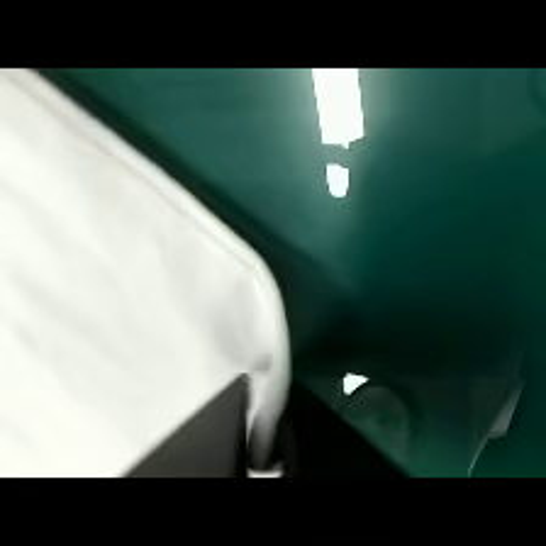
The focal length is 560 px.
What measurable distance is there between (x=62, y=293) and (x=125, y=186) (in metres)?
0.04

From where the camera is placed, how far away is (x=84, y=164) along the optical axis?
15.7 centimetres

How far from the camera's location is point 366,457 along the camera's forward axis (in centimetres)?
11.1

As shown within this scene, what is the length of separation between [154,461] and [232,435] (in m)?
0.02

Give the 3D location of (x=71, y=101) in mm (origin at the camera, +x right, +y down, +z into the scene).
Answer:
(-46, -57, 157)

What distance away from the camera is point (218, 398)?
0.14 metres

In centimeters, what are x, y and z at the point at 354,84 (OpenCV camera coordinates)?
(2.8, -5.2, 13.2)

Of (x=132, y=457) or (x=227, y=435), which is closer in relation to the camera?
(x=227, y=435)

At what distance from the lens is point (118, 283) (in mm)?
165

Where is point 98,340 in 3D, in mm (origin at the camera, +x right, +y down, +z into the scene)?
(-43, 12, 175)

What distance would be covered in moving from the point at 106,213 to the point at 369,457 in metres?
0.10

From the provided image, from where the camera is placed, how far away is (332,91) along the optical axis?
0.442 ft

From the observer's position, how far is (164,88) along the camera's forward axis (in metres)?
0.15

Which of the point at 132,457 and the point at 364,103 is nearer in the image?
the point at 364,103

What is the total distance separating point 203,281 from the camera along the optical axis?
158 mm

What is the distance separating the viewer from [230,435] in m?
0.13

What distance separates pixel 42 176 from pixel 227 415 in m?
0.09

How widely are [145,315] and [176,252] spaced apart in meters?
0.02

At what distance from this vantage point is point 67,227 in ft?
0.53
